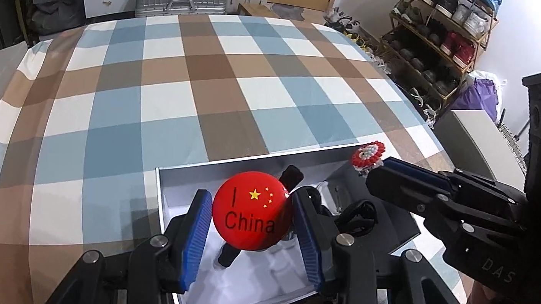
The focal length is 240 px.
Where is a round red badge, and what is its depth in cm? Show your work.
Position in the image: (251, 211)
Endpoints: (252, 171), (252, 250)
Span in the image = 250 - 171 = 79 px
True span ≈ 4.1 cm
Distance from the camera = focal length · true span / span in the image = 240 · 4.1 / 79 = 12.5 cm
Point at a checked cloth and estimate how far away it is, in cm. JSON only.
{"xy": [213, 91], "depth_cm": 28.5}
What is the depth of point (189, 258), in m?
0.072
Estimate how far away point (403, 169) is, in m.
0.125
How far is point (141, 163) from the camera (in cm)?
20.4
